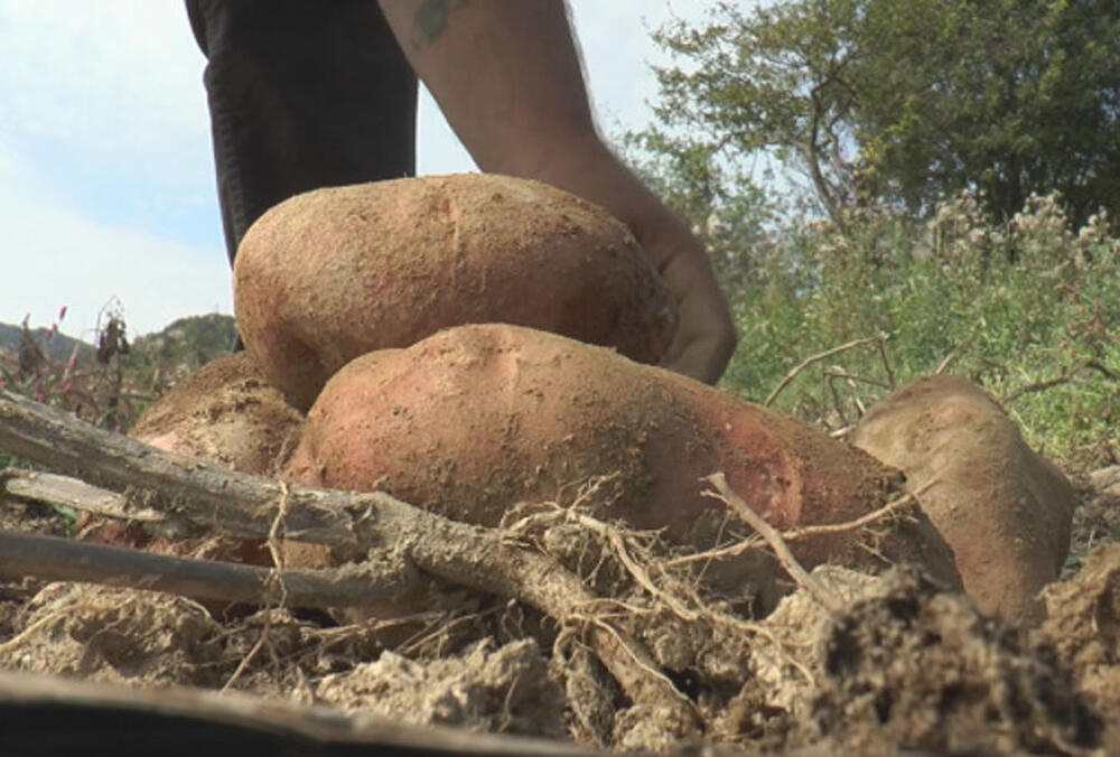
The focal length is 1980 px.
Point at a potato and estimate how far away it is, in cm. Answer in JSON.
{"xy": [584, 431], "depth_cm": 66.6}
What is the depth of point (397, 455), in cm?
66.8
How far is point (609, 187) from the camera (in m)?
0.93
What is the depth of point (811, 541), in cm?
67.6
